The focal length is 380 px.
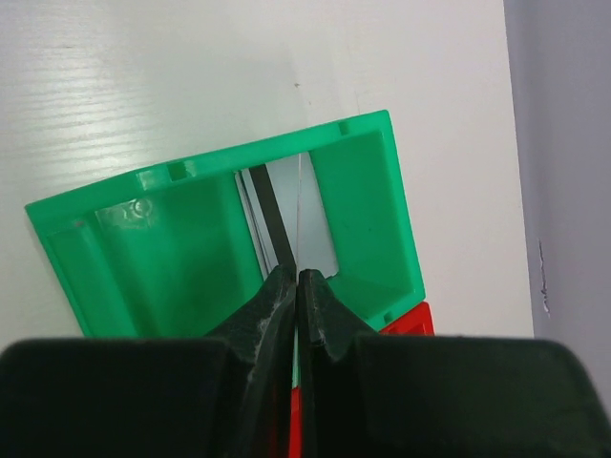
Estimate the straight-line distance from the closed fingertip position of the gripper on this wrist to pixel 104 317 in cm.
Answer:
9.7

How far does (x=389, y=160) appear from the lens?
0.689ft

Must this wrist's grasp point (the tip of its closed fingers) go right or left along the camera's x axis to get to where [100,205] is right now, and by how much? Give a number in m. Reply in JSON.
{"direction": "left", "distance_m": 0.079}

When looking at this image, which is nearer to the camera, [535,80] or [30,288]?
[30,288]

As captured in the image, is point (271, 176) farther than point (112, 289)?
Yes

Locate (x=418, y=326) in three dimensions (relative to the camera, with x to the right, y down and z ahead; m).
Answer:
(0.072, 0.063, 0.233)

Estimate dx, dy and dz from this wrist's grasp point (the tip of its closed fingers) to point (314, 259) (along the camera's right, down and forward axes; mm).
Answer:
(11, 5, 124)

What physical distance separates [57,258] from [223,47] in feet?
0.516

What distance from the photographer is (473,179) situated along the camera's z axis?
385 millimetres

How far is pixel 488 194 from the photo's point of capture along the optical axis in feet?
1.318

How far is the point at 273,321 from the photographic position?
86 mm

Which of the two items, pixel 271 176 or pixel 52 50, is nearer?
pixel 52 50

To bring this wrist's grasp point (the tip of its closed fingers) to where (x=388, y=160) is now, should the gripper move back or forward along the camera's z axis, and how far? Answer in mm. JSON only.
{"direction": "forward", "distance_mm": 60}

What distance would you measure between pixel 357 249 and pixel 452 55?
9.18 inches

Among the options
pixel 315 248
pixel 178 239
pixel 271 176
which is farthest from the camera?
pixel 315 248

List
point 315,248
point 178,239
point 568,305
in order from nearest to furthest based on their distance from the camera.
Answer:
point 178,239, point 315,248, point 568,305

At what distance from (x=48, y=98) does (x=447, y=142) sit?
0.319 metres

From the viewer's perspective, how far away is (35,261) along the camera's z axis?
189 mm

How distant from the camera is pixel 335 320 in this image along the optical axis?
86 mm

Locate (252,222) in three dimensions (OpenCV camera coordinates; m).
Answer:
(-0.034, -0.002, 0.249)

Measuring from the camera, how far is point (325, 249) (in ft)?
0.910

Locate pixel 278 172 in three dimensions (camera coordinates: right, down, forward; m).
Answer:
(-0.017, -0.036, 0.254)

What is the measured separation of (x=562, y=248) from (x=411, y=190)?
0.847 ft

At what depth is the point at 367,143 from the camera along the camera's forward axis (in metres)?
0.216

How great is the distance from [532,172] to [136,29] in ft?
1.472

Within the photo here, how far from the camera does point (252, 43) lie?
0.810ft

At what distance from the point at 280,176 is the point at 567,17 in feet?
1.240
